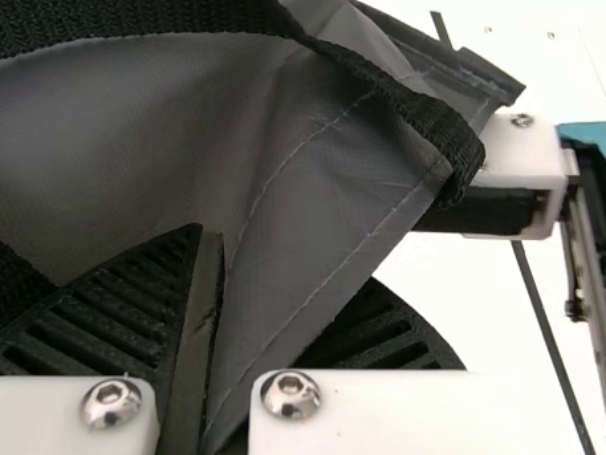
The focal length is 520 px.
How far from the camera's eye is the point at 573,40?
0.744 m

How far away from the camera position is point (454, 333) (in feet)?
1.584

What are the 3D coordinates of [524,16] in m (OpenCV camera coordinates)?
(0.288, -0.275, 0.675)

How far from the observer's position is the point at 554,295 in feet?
1.884

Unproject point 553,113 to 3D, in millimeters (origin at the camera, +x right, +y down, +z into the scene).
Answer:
(316, -145, 667)

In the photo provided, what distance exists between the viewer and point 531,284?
0.557 meters

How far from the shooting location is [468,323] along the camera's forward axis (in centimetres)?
49.5

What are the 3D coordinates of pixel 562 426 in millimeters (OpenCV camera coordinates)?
(251, 192, 530)

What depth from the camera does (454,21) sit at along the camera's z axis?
608mm

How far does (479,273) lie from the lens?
51.9 cm

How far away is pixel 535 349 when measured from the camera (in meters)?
0.535

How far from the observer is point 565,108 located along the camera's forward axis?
68.6 cm
